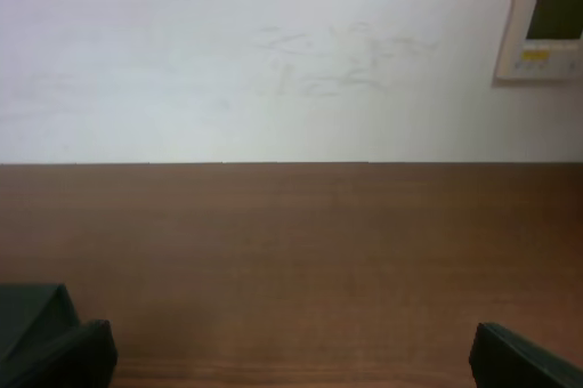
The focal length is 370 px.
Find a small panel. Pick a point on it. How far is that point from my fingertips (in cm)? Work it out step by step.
Where the fingertips would meet: pixel (291, 340), depth ≈ 9.5 cm
Small panel: pixel (569, 35), depth ≈ 51.9 cm
Ahead = object depth - fingertip depth = 51.9 - 9.5 = 42.4 cm
Right of the fingertips ≈ 39.3 cm
Down from the fingertips ≈ -27.3 cm
Straight-line distance = sqrt(ahead^2 + right^2 + down^2) = sqrt(42.4^2 + 39.3^2 + (-27.3)^2) = 63.9 cm
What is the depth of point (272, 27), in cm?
53.0
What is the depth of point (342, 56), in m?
0.55
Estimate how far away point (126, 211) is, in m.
0.49
